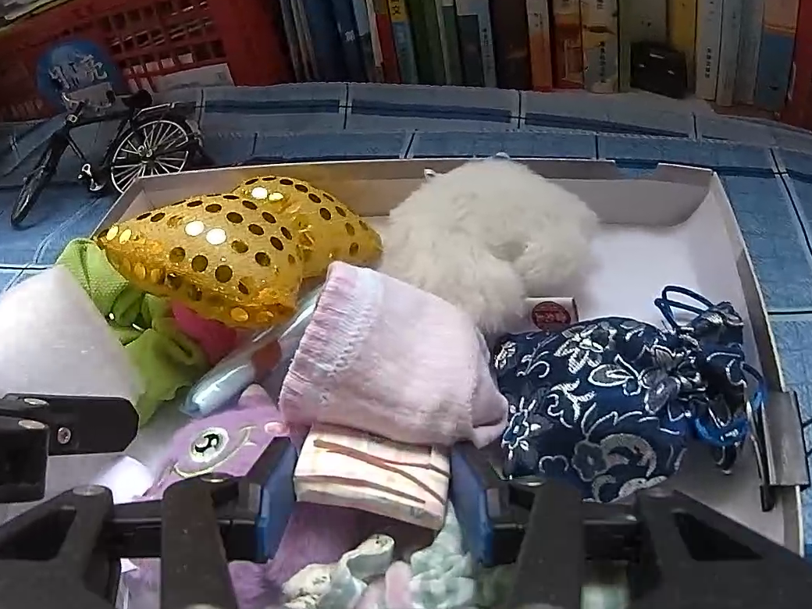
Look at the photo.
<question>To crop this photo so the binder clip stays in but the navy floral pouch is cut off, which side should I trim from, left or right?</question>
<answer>left</answer>
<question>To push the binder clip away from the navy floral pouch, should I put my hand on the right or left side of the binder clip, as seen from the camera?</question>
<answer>left</answer>
